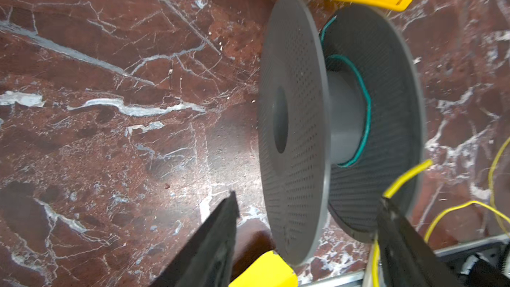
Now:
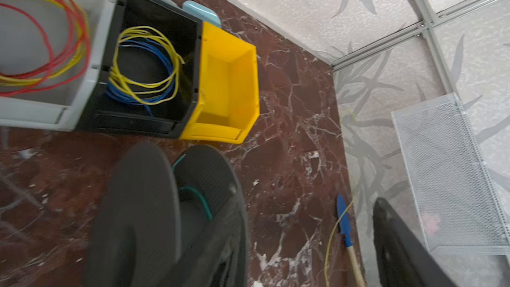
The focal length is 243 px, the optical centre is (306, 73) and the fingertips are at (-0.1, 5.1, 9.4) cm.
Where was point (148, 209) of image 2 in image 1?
[294, 76]
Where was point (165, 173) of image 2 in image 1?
[308, 35]
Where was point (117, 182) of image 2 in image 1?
[269, 39]
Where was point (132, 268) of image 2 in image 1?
[286, 128]
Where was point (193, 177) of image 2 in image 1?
[344, 44]
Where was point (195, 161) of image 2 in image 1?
[346, 25]
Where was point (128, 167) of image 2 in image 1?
[274, 24]
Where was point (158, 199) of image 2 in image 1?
[303, 68]
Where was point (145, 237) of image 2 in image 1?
[293, 107]
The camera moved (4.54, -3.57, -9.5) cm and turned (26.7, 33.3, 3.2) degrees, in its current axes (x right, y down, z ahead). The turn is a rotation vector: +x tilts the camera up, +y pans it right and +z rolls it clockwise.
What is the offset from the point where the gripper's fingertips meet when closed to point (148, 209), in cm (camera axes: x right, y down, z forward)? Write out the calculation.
Same point in image 1: (294, 76)
Lens distortion: small
With the camera's turn undone = (294, 76) rotated by (-26.7, -33.3, -3.2) degrees = (114, 227)
Disparity in x = 114 − 148 = -34 px
Pixels from centre = 114 − 306 = -192 px
Depth = (focal length × move right − pixels from centre × move ahead) / disparity = (243 × 4.54 − (-192) × (-9.5)) / (-34) = (1103.22 − 1824) / (-34) = -720.78 / (-34) = 21.2 cm
Right of the camera ≈ -13.8 cm
Down from the camera ≈ 11.0 cm
From the fingertips = (right, down, depth) − fingertips = (-13.8, 11.0, 21.2) − (-0.1, 5.1, 9.4) = (-13.7, 5.9, 11.8) cm
Between the fingers? no
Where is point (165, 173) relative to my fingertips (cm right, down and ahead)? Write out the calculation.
Same point in image 1: (308, 35)
Lens distortion: small
With the camera's turn undone = (308, 35) rotated by (-26.7, -33.3, -3.2) degrees = (143, 164)
Disparity in x = 143 − 165 = -22 px
Pixels from centre = 143 − 306 = -163 px
Depth = (focal length × move right − pixels from centre × move ahead) / disparity = (243 × 4.54 − (-163) × (-9.5)) / (-22) = (1103.22 − 1548.5) / (-22) = -445.28 / (-22) = 20.2 cm
Right of the camera ≈ -11.7 cm
Down from the camera ≈ 7.8 cm
From the fingertips = (right, down, depth) − fingertips = (-11.7, 7.8, 20.2) − (-0.1, 5.1, 9.4) = (-11.6, 2.7, 10.8) cm
Between the fingers? no
